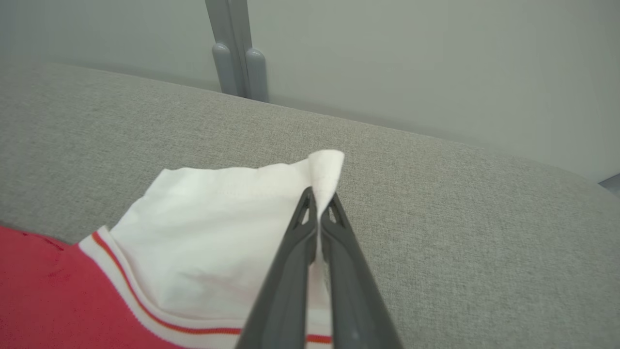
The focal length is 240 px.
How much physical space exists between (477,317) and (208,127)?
0.25 m

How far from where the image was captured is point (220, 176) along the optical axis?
0.16 m

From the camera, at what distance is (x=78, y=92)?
0.22 metres

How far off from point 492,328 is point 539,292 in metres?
0.05

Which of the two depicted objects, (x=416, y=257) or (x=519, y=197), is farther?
(x=519, y=197)

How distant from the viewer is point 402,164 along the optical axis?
21.6cm

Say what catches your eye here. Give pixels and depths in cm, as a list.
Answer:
- grey post [237, 53]: 49.2 cm

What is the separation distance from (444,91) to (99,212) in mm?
546

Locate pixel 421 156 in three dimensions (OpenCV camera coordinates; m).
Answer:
(0.107, -0.016, 0.226)

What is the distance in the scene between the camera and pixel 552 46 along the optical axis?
0.36 m

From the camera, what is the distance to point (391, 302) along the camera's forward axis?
15.1 centimetres

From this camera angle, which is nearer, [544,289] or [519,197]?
[544,289]

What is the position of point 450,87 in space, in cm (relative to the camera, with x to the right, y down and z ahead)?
(27.3, -16.6, 45.5)

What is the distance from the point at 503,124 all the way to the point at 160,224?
636 mm

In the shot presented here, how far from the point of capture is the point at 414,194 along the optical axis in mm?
197

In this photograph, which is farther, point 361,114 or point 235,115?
point 361,114

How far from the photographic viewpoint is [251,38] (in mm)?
458

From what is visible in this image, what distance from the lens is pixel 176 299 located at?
0.12m
